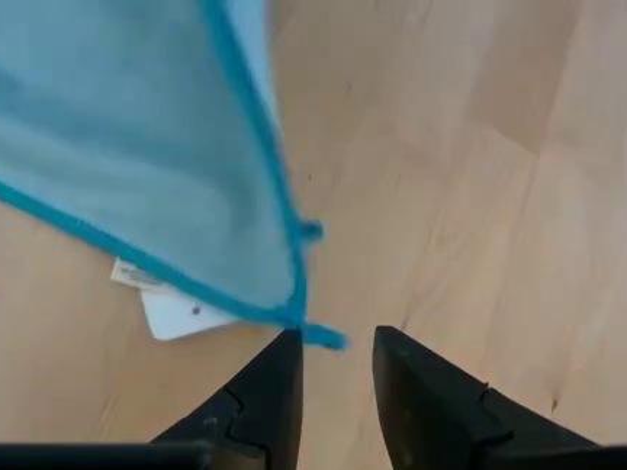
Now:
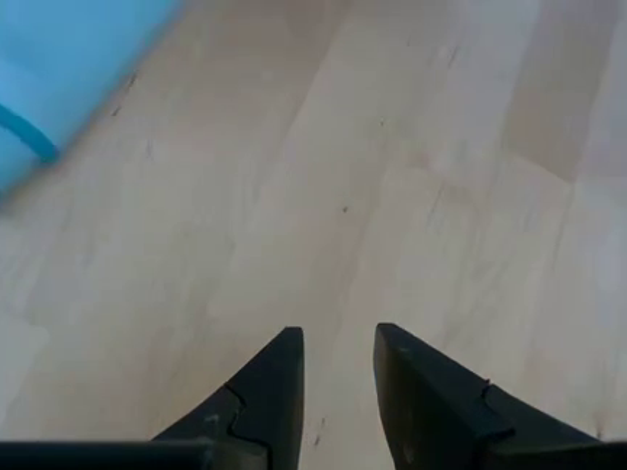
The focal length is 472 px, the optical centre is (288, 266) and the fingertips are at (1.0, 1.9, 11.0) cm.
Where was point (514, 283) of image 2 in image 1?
[478, 255]
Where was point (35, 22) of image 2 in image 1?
out of view
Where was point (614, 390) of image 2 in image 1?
[570, 361]
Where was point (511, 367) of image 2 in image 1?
[473, 339]
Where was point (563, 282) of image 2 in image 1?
[525, 255]
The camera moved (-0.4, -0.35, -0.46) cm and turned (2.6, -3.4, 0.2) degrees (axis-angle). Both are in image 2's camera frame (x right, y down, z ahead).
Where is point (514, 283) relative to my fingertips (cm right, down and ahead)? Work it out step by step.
Same point in image 1: (478, 255)
Lens distortion: small
Without the rotation = (478, 255) rotated by (-2.6, 3.4, -0.2) degrees = (511, 276)
Parallax in y = 276 - 283 = -7 px, too small to triangulate
Estimated depth ~ 21.6 cm
Right of the camera = (x - centre x) * depth / focal length = (514 - 288) * 21.6 / 472 = 10.3 cm
Down from the camera = (y - centre y) * depth / focal length = (283 - 266) * 21.6 / 472 = 0.8 cm
From the fingertips = (right, down, depth) - fingertips = (10.3, 0.8, 21.6) - (1.0, 1.9, 11.0) = (9.3, -1.1, 10.6) cm
Between the fingers? no
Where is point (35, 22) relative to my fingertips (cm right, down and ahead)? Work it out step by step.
Same point in image 1: out of view, so can't triangulate
Estimated depth ~ 17.6 cm
Right of the camera ~ -9.6 cm
Down from the camera ~ -9.2 cm
From the fingertips = (right, down, depth) - fingertips = (-9.6, -9.2, 17.6) - (1.0, 1.9, 11.0) = (-10.6, -11.1, 6.6) cm
Between the fingers? no
